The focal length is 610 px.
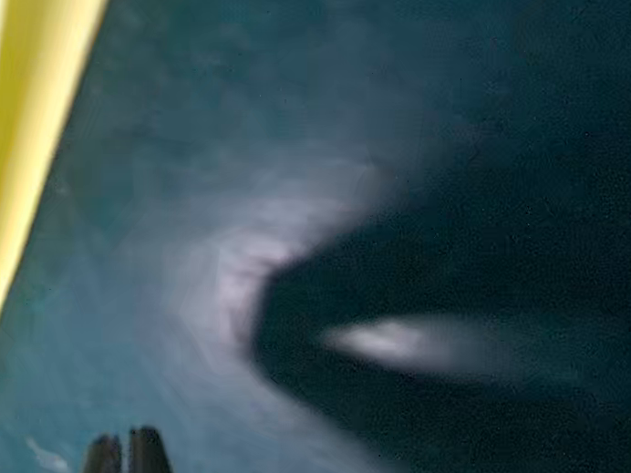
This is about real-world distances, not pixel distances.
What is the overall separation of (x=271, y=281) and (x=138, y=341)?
34 millimetres

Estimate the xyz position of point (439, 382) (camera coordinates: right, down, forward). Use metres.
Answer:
(0.015, 0.017, 0.097)

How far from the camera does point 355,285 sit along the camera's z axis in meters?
0.097

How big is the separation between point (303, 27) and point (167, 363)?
0.065 metres

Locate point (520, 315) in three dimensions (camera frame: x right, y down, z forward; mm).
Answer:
(23, 8, 90)

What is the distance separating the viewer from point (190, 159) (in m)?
0.099

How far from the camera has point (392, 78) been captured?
0.273 ft

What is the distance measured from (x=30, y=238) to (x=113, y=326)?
2.5 cm

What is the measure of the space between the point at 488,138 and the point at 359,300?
2.8cm

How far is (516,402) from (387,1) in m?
0.050

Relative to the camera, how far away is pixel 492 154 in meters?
0.083

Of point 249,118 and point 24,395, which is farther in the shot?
point 24,395

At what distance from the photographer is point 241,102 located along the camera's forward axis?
3.61 inches

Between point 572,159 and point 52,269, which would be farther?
point 52,269

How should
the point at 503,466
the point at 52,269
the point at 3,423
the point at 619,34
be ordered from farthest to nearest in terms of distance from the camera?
the point at 3,423, the point at 52,269, the point at 503,466, the point at 619,34

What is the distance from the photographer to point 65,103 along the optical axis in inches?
4.11

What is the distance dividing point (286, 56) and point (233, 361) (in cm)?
5.1

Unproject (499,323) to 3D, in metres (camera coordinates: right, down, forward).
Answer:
(0.021, 0.009, 0.091)

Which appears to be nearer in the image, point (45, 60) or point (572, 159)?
point (572, 159)

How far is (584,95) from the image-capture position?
77 mm

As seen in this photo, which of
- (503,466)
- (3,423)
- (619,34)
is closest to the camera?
(619,34)

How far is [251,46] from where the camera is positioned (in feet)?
0.289

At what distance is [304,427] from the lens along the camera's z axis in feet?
0.361
